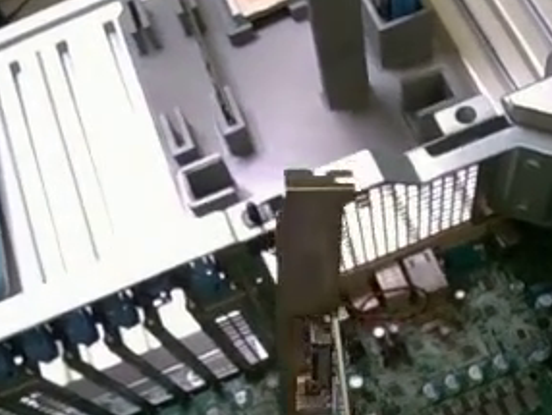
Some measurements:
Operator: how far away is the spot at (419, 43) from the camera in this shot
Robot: roughly 20.4 inches
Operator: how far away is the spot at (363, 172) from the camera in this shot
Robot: roughly 12.2 inches
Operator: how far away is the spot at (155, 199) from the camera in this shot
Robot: roughly 20.4 inches
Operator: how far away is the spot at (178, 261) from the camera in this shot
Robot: roughly 12.1 inches
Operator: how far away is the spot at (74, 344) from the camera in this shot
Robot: roughly 13.4 inches
